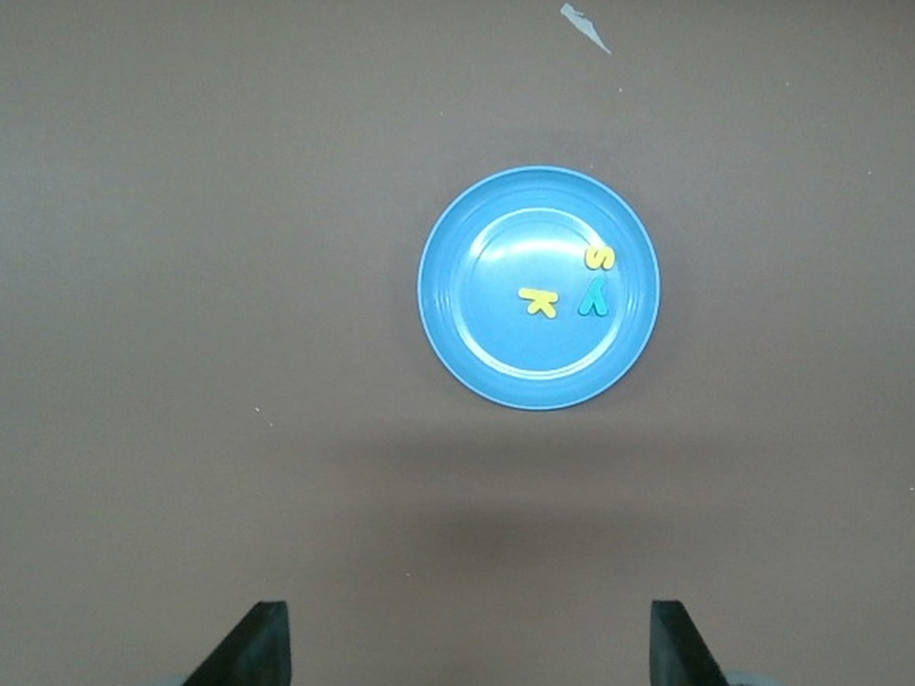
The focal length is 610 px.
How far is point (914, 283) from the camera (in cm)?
51.3
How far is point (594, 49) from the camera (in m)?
0.498
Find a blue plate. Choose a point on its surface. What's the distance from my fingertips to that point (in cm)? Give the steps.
Where the fingertips would meet: pixel (472, 614), depth ~ 16.4 cm
Blue plate: pixel (539, 277), depth ~ 51.5 cm
Ahead = object depth - fingertip depth = 51.5 - 16.4 = 35.1 cm
Right of the fingertips ~ 3.5 cm
Down from the fingertips ~ -15.1 cm
Total distance = sqrt(ahead**2 + right**2 + down**2) = sqrt(35.1**2 + 3.5**2 + (-15.1)**2) = 38.4 cm
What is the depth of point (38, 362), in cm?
54.3
